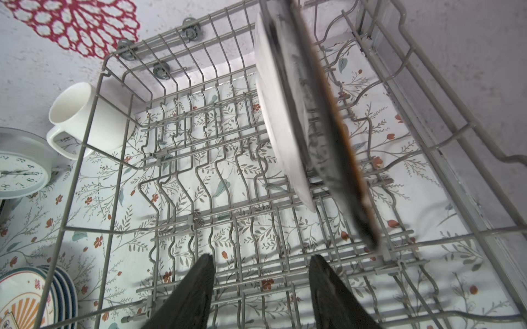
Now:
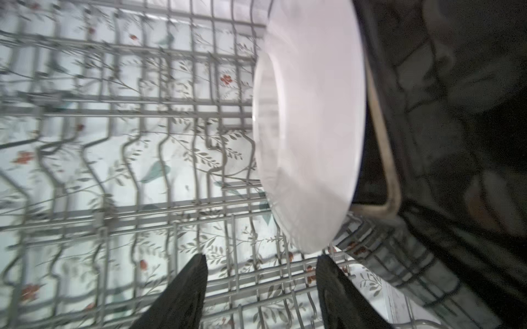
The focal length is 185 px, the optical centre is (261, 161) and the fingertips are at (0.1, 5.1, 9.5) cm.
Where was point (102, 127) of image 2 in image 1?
[188, 162]
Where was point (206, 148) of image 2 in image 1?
[251, 161]
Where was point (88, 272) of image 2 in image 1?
[187, 254]
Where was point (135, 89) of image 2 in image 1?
[202, 134]
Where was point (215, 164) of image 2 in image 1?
[259, 171]
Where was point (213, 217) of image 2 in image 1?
[262, 211]
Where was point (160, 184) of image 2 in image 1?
[225, 195]
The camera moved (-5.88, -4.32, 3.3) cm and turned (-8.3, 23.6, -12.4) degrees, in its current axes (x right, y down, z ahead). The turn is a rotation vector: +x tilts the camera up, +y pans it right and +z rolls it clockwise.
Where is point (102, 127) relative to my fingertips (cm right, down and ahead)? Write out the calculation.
Same point in image 1: (188, 162)
Lens distortion: small
Without the rotation = (188, 162) rotated by (8.3, -23.6, 12.4) degrees = (79, 99)
Shift in y = 99 - 127 = -28 px
Pixels from centre = 99 - 161 = -62 px
Depth = (focal length * move down - pixels from centre * move ahead) / shift = (185 * (-4.32) - (-62) * 3.3) / (-28) = (-799.2 - (-204.6)) / (-28) = -594.6 / (-28) = 21.2 cm
Right of the camera ~ -18.3 cm
Down from the camera ~ -3.7 cm
From the fingertips = (right, down, depth) - fingertips = (-18.3, -3.7, 21.2) - (0.1, 5.1, 9.5) = (-18.4, -8.8, 11.7) cm
Between the fingers? no
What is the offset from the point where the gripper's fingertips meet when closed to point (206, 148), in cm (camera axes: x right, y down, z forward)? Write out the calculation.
Same point in image 1: (251, 161)
Lens distortion: small
Without the rotation = (251, 161) rotated by (8.3, -23.6, 12.4) degrees = (171, 121)
Shift in x = 171 - 206 = -35 px
Pixels from centre = 171 - 261 = -90 px
Depth = (focal length * move right - pixels from centre * move ahead) / shift = (185 * (-5.88) - (-90) * 3.3) / (-35) = (-1087.8 - (-297)) / (-35) = -790.8 / (-35) = 22.6 cm
Right of the camera = (x - centre x) * depth / focal length = (206 - 261) * 22.6 / 185 = -6.7 cm
Down from the camera = (y - centre y) * depth / focal length = (148 - 161) * 22.6 / 185 = -1.6 cm
From the fingertips = (right, down, depth) - fingertips = (-6.7, -1.6, 22.6) - (0.1, 5.1, 9.5) = (-6.8, -6.7, 13.1) cm
Between the fingers? no
